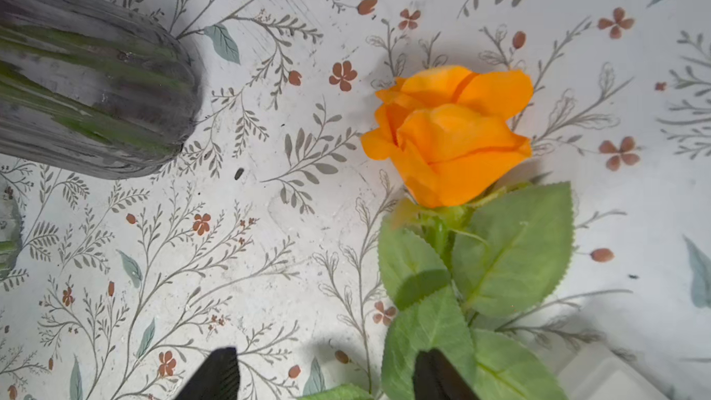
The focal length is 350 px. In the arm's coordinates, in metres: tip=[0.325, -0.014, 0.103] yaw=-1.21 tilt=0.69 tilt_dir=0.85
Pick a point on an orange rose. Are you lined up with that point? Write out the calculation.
Orange rose: pixel (449, 134)
Where the gripper would land if lowered straight down: (401, 301)
Gap right in the picture ≈ 0.026 m
Gap up in the picture ≈ 0.069 m
Picture right, in the arm's axes = (cos(yaw), sin(yaw)) = (cos(-1.21), sin(-1.21)) = (0.353, -0.936)
Picture up, in the arm's axes = (-sin(yaw), cos(yaw)) = (0.936, 0.353)
Move = gap right · picture right + gap up · picture up = 0.026 · (0.353, -0.936) + 0.069 · (0.936, 0.353) = (0.074, 0.000) m
Target = tip + move = (0.325, -0.014) + (0.074, 0.000) = (0.399, -0.014) m
Length of the move = √(0.074² + 0.000²) = 0.074 m
Lined up (within 0.02 m)? 0.074 ≥ 0.02, so no
